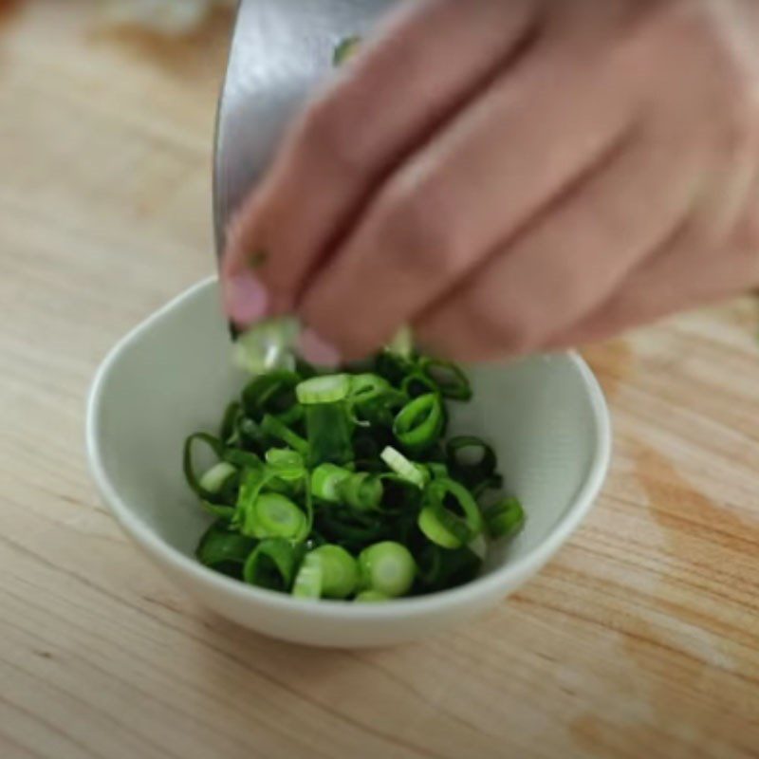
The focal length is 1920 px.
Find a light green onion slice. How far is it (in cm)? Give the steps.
Pixel: (387, 568)
Edges: (361, 552), (413, 583)
Size in pixels = √((413 - 361)² + (583 - 552)²) = 61 px
True size ≈ 1.2 cm
Distance = focal length × true size / size in pixels = 1920 × 1.2 / 61 = 37.8 cm
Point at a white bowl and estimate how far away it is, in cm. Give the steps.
Pixel: (197, 395)
Edges: (87, 448), (592, 497)
Size in pixels = √((592 - 87)² + (497 - 448)²) = 507 px
True size ≈ 10.6 cm
Distance = focal length × true size / size in pixels = 1920 × 10.6 / 507 = 40.1 cm
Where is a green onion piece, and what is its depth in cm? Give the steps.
Pixel: (267, 345)
Edges: (235, 363), (299, 327)
Size in pixels = √((299 - 235)² + (363 - 327)²) = 73 px
True size ≈ 1.3 cm
Distance = focal length × true size / size in pixels = 1920 × 1.3 / 73 = 34.2 cm
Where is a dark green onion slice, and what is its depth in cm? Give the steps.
Pixel: (450, 512)
Edges: (433, 480), (466, 542)
Size in pixels = √((466 - 433)² + (542 - 480)²) = 70 px
True size ≈ 1.4 cm
Distance = focal length × true size / size in pixels = 1920 × 1.4 / 70 = 38.4 cm
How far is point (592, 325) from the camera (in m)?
0.312
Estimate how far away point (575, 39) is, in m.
0.291
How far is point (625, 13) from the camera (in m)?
0.293
